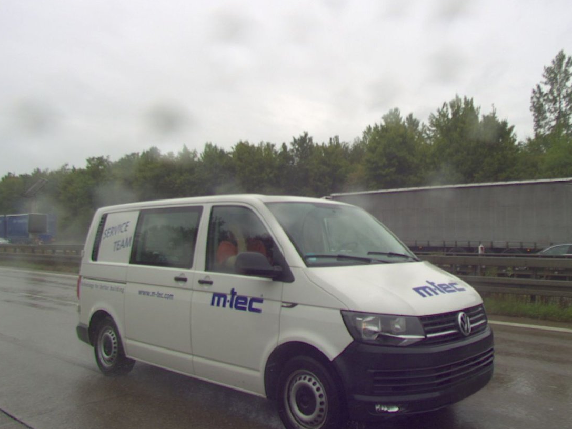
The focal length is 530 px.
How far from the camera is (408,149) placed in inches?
1771

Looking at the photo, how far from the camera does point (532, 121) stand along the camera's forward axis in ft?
161

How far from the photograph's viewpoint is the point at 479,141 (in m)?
37.6

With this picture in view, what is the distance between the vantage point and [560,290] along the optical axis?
9608 millimetres

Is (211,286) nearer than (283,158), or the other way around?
(211,286)

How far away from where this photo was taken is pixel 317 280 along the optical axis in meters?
4.82

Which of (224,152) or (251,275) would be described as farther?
(224,152)

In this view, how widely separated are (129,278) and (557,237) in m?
20.4

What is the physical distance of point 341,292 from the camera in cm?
485

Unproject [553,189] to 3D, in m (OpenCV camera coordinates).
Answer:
(11.30, -1.03, 21.48)

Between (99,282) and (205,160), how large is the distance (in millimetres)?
58136

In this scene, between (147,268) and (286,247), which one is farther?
(147,268)

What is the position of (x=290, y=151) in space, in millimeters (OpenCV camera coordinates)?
(486, -6274, 54570)

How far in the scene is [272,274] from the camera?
469 cm

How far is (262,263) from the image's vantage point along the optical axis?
487 centimetres

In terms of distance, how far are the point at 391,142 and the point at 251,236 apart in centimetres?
4032

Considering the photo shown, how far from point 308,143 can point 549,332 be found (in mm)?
45029

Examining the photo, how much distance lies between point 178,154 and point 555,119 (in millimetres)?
42495

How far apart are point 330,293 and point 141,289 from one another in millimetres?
1900

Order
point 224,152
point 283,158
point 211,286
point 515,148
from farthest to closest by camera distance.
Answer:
point 224,152, point 283,158, point 515,148, point 211,286

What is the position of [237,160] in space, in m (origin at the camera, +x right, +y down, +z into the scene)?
(-5.38, -5.80, 59.78)

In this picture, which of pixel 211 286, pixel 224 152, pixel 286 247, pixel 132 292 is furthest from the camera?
pixel 224 152

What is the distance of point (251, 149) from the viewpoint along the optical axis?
56.1 m
